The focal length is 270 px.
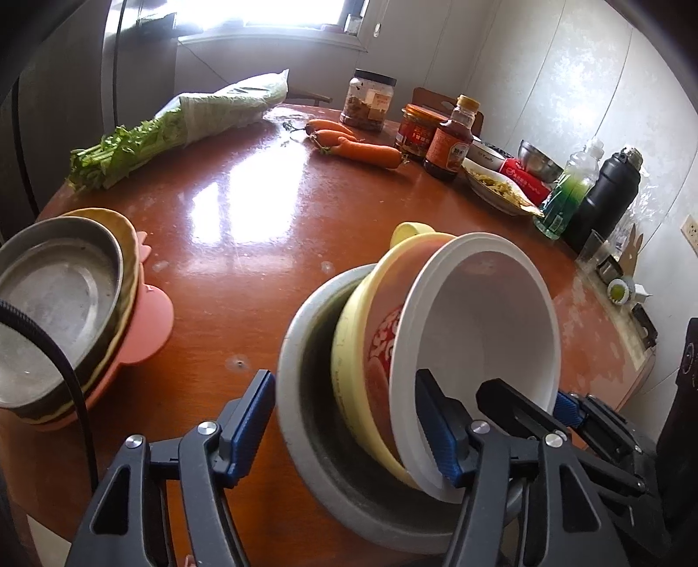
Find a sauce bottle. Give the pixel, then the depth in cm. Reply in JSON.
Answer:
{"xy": [449, 144], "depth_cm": 34.0}

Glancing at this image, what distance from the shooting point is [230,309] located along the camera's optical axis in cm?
15.6

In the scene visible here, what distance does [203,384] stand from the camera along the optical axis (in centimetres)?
12.4

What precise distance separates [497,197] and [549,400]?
362mm

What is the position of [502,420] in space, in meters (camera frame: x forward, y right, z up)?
(0.103, 0.074, -0.055)

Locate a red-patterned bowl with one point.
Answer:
(384, 349)

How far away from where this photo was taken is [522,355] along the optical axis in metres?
0.122

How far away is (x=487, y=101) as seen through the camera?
94.7 cm

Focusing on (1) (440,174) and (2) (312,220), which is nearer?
(2) (312,220)

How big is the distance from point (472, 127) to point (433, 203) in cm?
120.7

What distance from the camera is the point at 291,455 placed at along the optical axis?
0.079 meters

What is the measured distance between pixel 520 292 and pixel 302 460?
0.400 ft

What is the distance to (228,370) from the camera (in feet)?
0.435

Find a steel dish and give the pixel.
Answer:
[57,301]

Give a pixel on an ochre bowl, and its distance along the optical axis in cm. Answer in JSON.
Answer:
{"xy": [124, 244], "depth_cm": 11.8}

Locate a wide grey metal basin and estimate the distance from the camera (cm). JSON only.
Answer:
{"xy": [314, 441], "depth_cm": 8.7}

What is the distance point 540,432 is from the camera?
83mm

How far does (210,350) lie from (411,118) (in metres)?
0.469

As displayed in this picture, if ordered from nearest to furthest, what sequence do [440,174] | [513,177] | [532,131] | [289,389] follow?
[289,389] → [440,174] → [513,177] → [532,131]

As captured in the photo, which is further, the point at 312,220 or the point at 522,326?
the point at 312,220

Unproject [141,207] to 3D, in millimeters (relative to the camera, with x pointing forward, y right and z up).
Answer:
(194, -203, 96)

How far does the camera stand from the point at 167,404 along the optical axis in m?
0.110

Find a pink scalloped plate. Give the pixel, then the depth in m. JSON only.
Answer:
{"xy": [148, 323], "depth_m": 0.105}
